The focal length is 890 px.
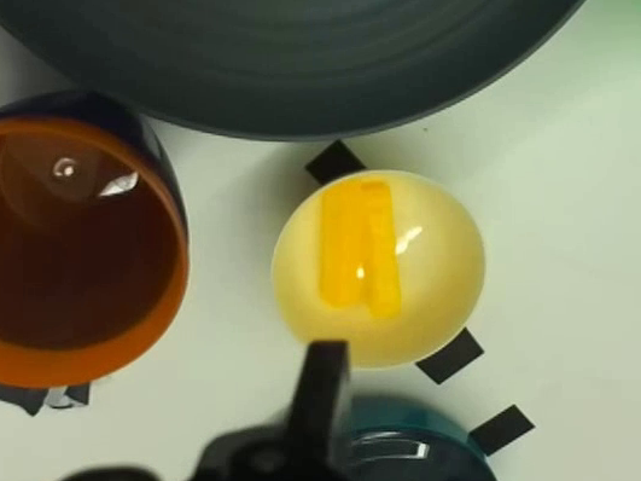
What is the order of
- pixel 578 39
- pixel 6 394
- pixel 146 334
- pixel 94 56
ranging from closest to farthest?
pixel 146 334 < pixel 94 56 < pixel 578 39 < pixel 6 394

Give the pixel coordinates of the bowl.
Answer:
(440, 259)

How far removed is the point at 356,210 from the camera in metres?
0.34

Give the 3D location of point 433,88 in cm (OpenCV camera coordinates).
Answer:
(4.1, -5.4, 31.5)

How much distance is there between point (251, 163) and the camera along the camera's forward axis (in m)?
0.35

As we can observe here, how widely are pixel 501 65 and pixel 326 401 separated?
20.4 cm

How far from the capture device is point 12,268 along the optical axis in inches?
12.02

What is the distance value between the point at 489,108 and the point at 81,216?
16.1cm

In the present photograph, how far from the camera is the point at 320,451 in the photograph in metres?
0.12

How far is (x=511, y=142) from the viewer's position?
1.166 feet

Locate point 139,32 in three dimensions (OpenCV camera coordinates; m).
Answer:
(-0.060, -0.070, 0.310)

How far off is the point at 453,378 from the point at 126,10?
0.680 feet

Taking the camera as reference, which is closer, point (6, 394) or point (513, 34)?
point (513, 34)

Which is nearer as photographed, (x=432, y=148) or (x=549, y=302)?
(x=432, y=148)

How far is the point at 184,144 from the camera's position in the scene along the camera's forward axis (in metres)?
0.34

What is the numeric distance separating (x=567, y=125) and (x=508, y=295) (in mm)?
79

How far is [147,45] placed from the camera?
310 mm

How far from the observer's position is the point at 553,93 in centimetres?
34.9
